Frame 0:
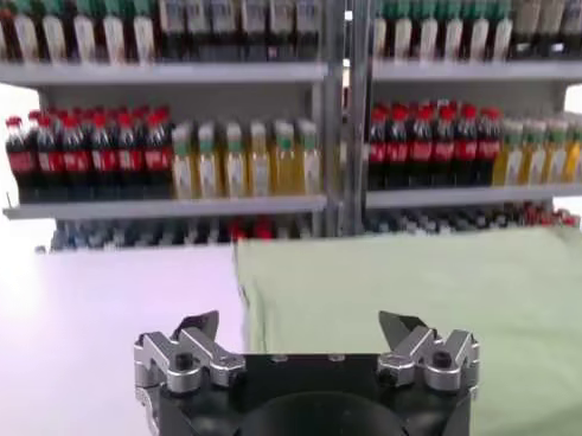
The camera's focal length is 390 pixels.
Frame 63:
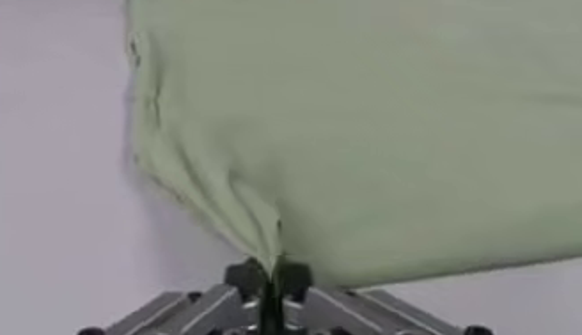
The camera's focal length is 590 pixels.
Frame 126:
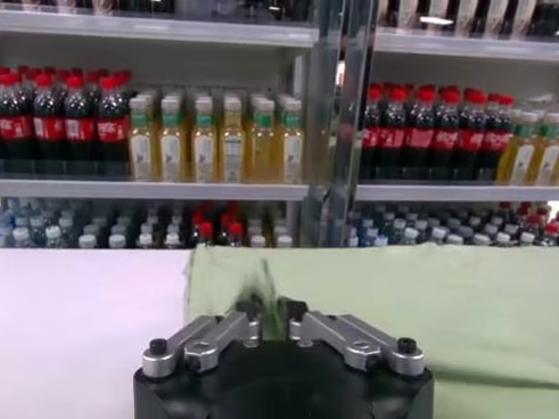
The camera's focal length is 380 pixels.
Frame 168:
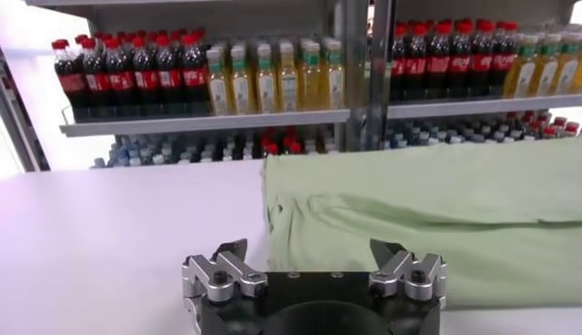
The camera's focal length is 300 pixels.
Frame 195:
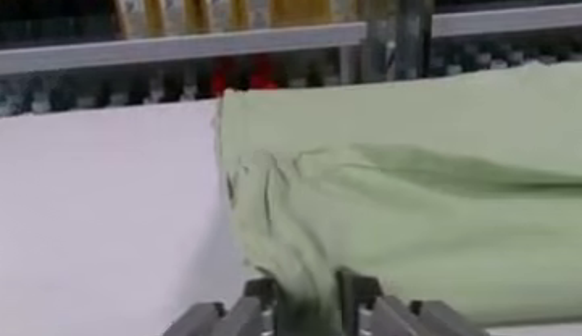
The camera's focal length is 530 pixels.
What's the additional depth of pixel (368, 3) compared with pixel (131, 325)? Pixel (368, 3) is farther by 0.701 m.
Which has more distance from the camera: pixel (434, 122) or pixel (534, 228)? I think pixel (434, 122).
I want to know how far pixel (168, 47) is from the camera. Pixel (168, 47) sits about 0.920 m away.
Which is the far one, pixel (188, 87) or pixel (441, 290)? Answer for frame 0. Pixel (188, 87) is the farther one.
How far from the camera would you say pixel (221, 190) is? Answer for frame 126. About 0.903 m.
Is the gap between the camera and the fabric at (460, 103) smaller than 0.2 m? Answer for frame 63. Nope.
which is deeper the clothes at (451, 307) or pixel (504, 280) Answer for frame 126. My answer is pixel (504, 280).
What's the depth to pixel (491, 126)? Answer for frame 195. I'd estimate 0.367 m.
